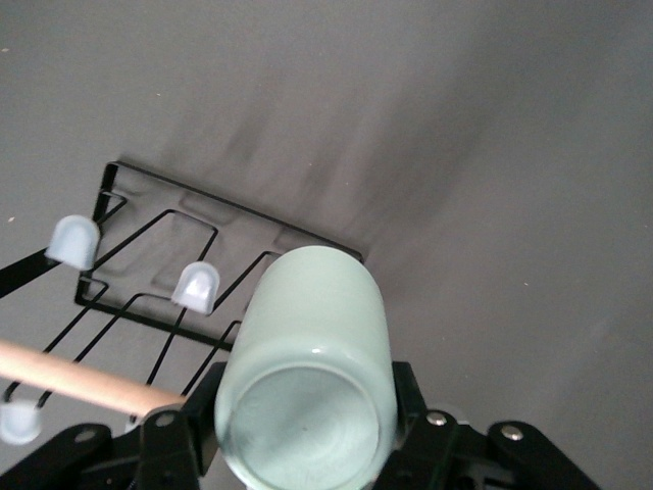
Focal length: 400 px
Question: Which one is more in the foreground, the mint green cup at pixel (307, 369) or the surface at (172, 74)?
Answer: The nearer one is the mint green cup at pixel (307, 369).

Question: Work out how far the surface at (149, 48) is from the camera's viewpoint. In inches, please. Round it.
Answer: It's about 12 inches away.

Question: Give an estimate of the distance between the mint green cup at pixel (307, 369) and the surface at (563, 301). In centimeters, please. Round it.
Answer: Straight line: 37 centimeters.

